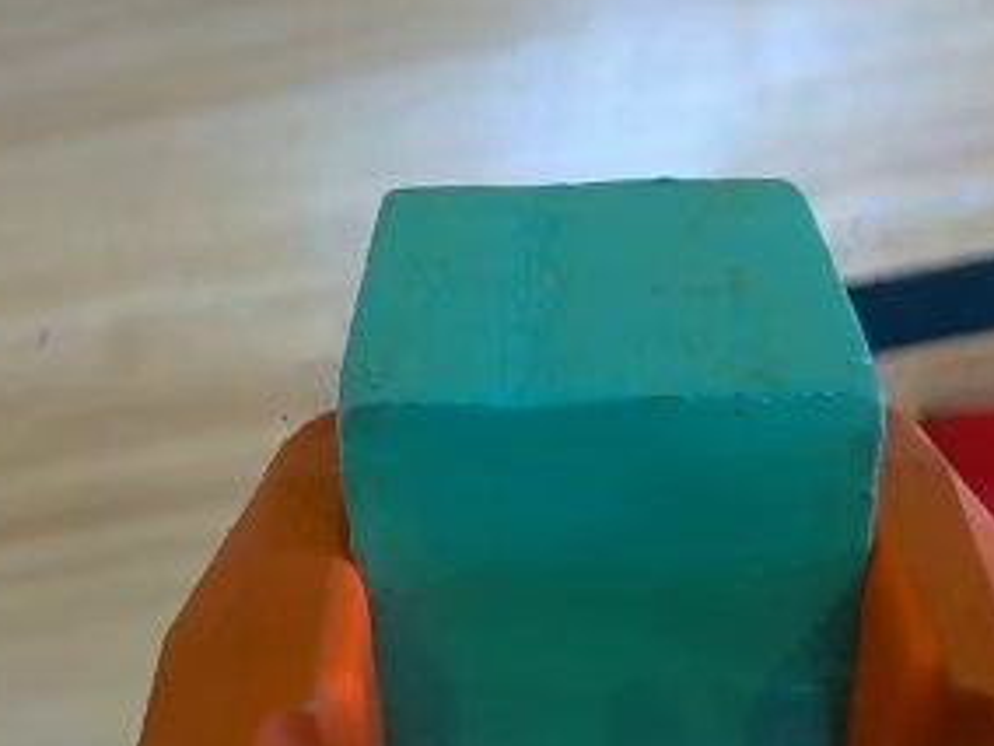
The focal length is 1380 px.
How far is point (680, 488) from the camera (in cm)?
11.0
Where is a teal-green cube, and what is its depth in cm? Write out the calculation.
Location: (617, 397)
Edge pixels: (344, 483), (876, 483)
Apparent span = 876 - 344 = 532 px
Physical span ≈ 4.2 cm
Depth = focal length × physical span / apparent span = 1380 × 4.2 / 532 = 10.9 cm
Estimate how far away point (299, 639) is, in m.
0.10
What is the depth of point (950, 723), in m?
0.10
